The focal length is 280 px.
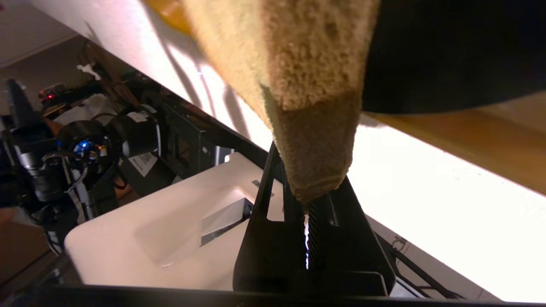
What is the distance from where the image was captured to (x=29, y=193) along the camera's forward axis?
0.496 metres

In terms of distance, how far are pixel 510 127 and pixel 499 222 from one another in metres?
0.056

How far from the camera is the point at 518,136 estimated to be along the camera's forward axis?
0.299ft

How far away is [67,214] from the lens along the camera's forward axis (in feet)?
1.816

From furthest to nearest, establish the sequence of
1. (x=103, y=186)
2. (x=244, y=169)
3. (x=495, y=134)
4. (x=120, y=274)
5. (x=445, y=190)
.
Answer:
(x=103, y=186)
(x=244, y=169)
(x=120, y=274)
(x=445, y=190)
(x=495, y=134)

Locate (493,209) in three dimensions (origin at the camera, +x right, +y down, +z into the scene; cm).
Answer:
(9.9, 2.5, 12.2)

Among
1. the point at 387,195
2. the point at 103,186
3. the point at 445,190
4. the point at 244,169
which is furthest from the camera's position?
the point at 103,186

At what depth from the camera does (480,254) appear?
0.145 m

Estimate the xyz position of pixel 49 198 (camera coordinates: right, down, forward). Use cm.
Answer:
(-42.3, 8.5, 51.2)

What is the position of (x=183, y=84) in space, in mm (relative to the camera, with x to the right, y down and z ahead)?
(-104, -80, 314)

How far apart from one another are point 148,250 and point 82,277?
57mm

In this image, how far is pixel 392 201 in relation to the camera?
0.170 meters

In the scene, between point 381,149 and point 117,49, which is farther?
point 117,49

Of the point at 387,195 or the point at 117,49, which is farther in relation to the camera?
the point at 117,49

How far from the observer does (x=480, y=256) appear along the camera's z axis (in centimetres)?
14.5

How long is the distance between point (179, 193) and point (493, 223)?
0.322 m

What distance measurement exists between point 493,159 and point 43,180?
0.630 meters

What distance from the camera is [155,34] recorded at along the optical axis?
0.281m

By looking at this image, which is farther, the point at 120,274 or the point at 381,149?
the point at 120,274

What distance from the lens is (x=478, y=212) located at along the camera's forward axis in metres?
0.129

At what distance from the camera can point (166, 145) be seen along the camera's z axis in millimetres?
606

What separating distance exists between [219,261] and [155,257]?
2.53 inches

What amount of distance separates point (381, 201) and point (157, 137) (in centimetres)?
52.6
